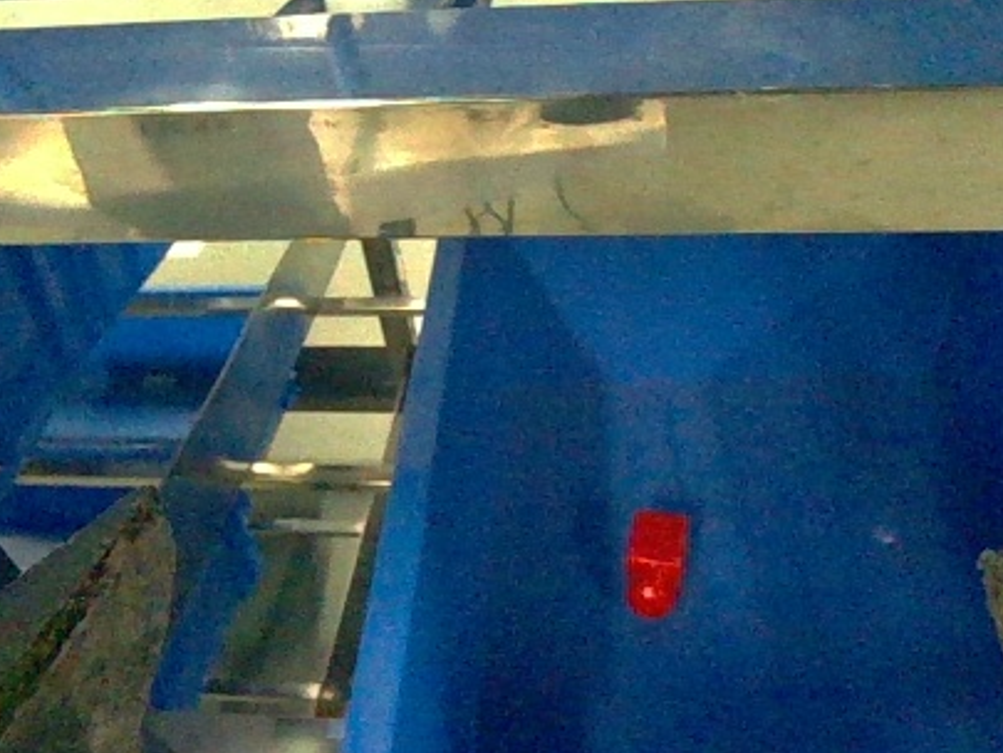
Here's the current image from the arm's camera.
- Would you mind estimating how wide the red block is?
Options: 36 mm | 18 mm
- 36 mm
- What is the longest dimension of the red block?
Options: 62 mm | 96 mm
- 62 mm
- Guess how far the red block is from the lens.
Options: 563 mm | 53 mm | 116 mm | 256 mm
- 563 mm
